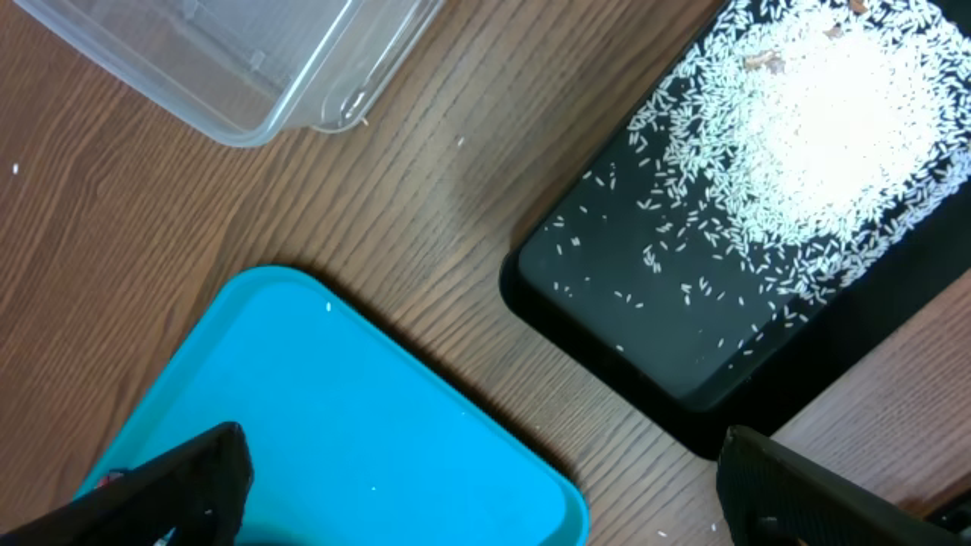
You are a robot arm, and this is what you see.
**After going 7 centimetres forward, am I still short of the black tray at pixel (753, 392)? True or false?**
True

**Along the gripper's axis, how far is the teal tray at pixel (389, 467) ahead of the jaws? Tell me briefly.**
19.3 centimetres ahead.

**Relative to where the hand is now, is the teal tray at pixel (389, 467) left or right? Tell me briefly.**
left

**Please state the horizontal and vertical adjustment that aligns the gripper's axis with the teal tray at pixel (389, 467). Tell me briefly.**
Go 6.8 centimetres left and 20.8 centimetres down.

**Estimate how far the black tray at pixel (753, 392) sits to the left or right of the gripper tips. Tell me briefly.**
From here, 17.3 centimetres right.

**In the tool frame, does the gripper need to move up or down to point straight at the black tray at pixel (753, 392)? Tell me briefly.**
You'd move down.

